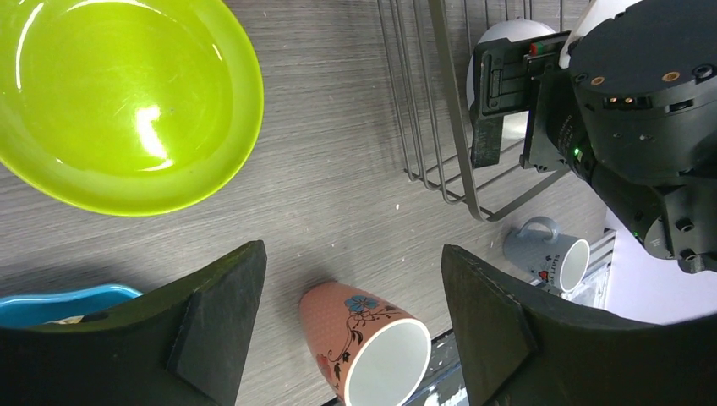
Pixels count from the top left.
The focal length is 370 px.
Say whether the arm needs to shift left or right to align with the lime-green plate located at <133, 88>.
That's left.
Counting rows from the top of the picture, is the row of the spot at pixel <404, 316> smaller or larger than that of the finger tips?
The row number is larger for the spot at pixel <404, 316>.
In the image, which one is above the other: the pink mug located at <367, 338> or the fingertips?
The fingertips appear above the pink mug located at <367, 338> in the image.
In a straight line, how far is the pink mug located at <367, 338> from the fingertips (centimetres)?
About 12.3 centimetres from the pink mug located at <367, 338>.
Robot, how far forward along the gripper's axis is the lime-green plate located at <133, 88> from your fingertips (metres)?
Something like 0.114 metres.
